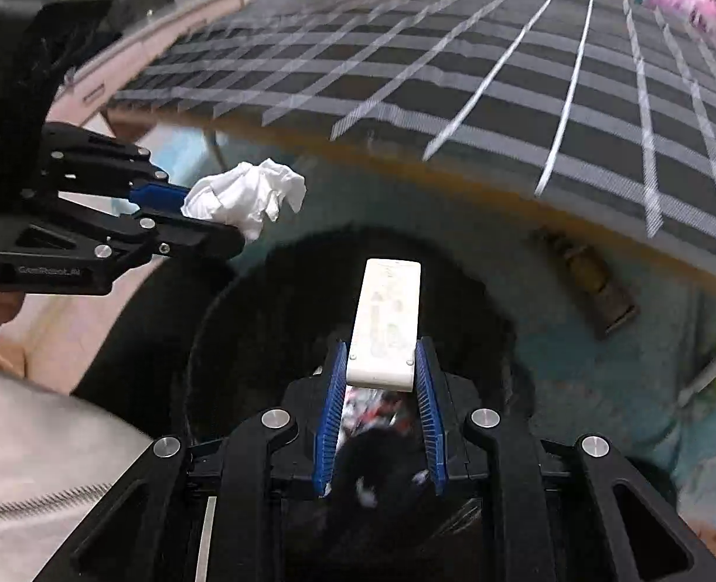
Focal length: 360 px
What's the camera depth reading for the surface at <412, 520> in millimetres? 196 mm
Tell me the distance from the viewpoint to the surface at <129, 96>. Measure in millimetres. 292 mm
What distance separates the surface at <412, 520> from the surface at <579, 404> in millimetres? 230 mm
